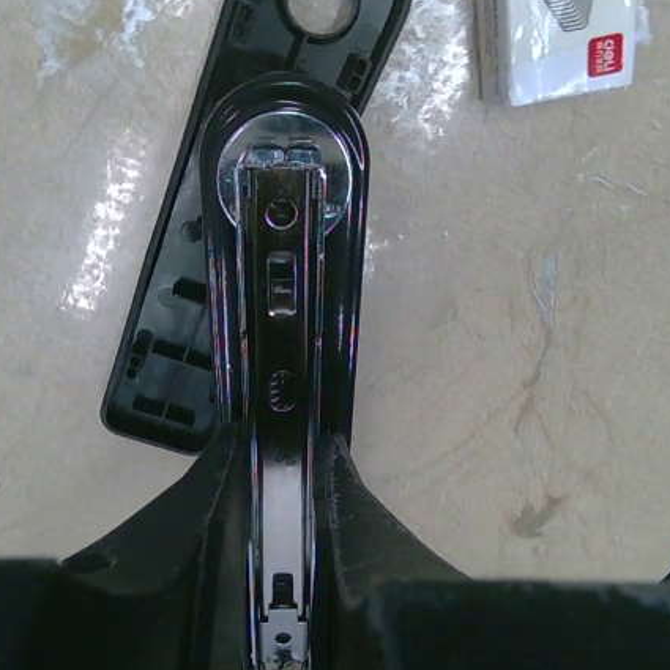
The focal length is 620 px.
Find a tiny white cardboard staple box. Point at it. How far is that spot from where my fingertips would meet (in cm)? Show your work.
Where the fingertips would meet: pixel (284, 440), depth ≈ 14.8 cm
Tiny white cardboard staple box: pixel (555, 14), depth ≈ 13.7 cm
Forward = object depth - fingertip depth = 13.7 - 14.8 = -1.1 cm
Right of the fingertips ≈ 6.1 cm
Down from the fingertips ≈ -9.7 cm
Distance = √(forward² + right² + down²) = √((-1.1)² + 6.1² + (-9.7)²) = 11.5 cm
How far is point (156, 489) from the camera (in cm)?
21.0
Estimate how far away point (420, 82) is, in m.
0.157
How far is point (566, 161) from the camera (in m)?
0.169
